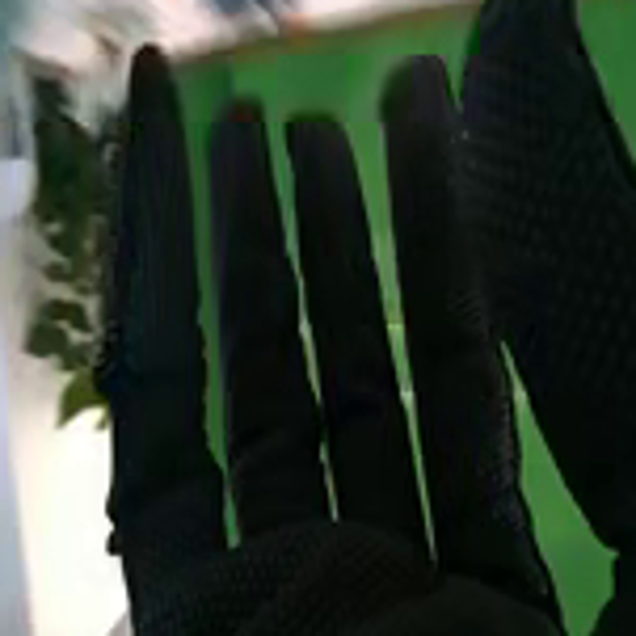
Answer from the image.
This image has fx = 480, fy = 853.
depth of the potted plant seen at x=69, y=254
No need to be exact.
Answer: 277 centimeters.
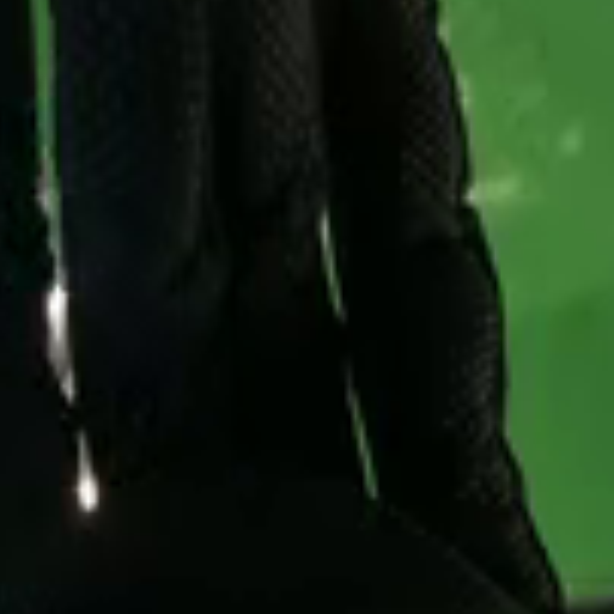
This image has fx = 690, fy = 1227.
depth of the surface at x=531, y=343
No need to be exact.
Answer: 141 centimeters.
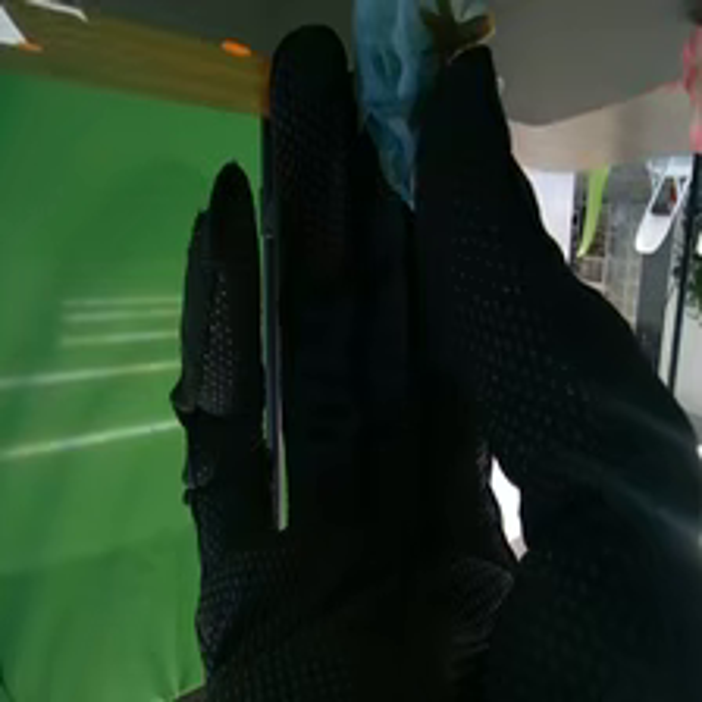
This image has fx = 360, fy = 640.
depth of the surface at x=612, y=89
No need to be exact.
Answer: 29 centimeters.
